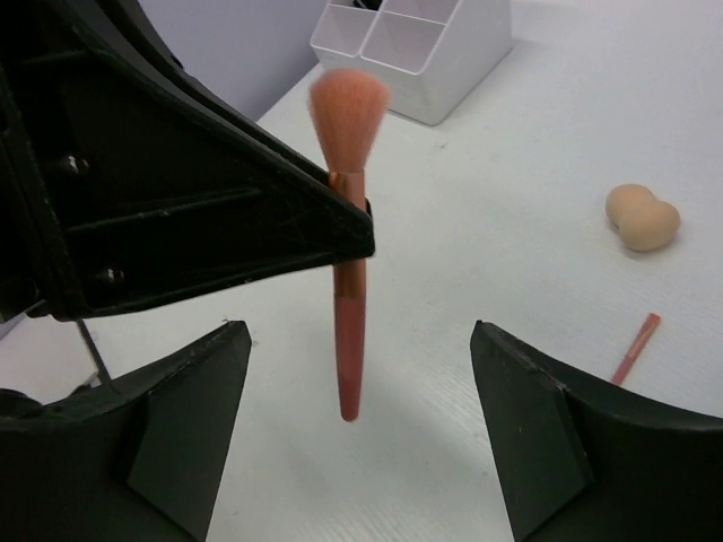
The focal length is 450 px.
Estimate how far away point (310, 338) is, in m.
0.400
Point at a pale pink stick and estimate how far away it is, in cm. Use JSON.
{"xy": [646, 332], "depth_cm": 29.5}
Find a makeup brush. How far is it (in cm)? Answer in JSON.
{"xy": [347, 98], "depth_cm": 12.2}
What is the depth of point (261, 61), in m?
0.627
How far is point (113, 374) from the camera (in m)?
0.475
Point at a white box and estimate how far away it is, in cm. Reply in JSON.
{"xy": [430, 47], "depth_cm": 45.4}
